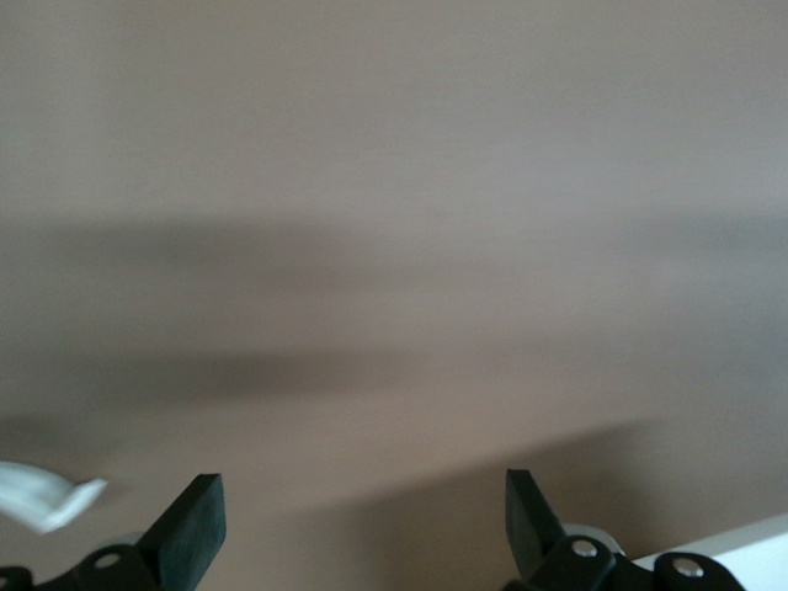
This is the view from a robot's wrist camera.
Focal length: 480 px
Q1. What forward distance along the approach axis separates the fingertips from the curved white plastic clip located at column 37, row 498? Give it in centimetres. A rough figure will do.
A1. Roughly 14 centimetres

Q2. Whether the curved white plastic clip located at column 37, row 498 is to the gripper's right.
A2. No

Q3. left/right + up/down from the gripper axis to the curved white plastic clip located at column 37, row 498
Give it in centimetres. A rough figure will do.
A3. 23 centimetres to the left, 8 centimetres down

